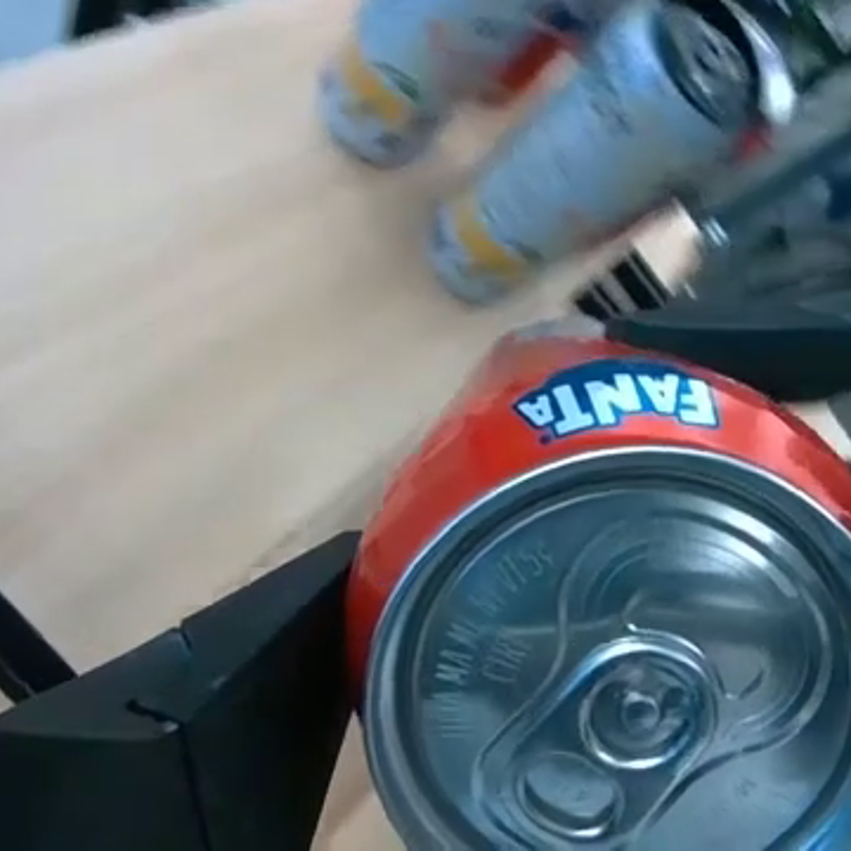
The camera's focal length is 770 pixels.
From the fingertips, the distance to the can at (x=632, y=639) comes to 3.3 centimetres.
